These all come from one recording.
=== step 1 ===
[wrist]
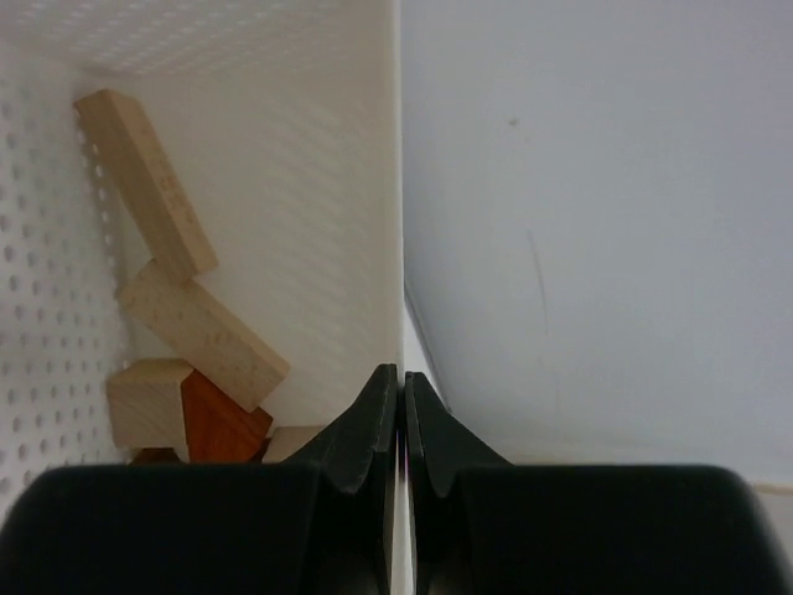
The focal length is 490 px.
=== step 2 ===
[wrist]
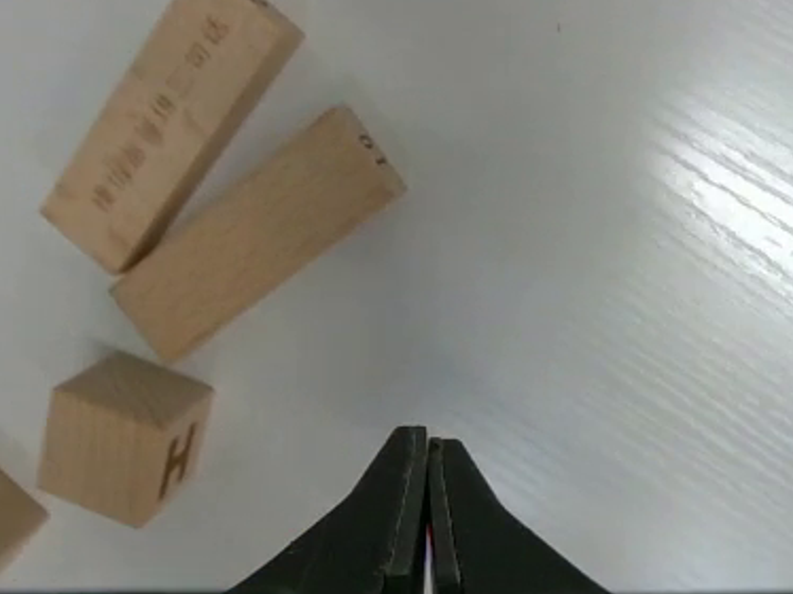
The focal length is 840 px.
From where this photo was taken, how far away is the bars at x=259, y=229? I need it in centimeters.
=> 19.6
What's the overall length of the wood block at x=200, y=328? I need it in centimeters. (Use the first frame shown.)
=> 8.1
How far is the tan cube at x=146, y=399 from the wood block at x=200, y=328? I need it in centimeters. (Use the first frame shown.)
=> 3.9
